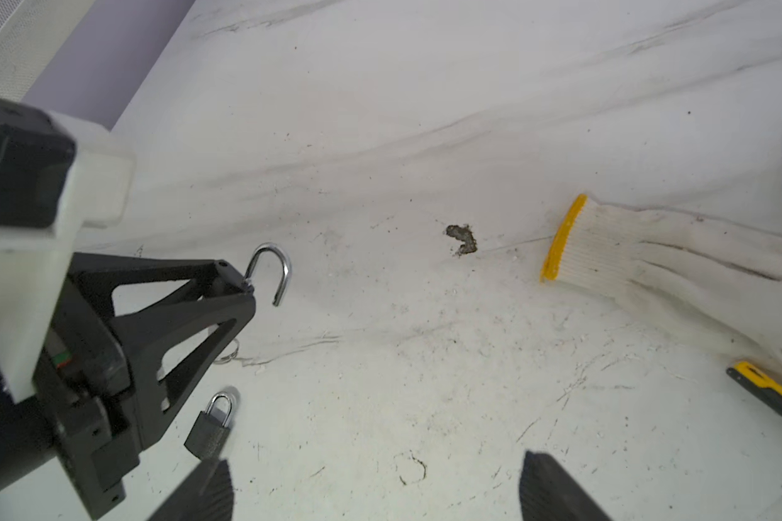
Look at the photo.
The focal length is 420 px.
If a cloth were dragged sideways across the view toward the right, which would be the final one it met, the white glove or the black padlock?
The white glove.
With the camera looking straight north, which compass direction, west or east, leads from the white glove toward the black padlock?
West.
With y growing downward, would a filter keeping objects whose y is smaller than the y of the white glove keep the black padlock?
No.
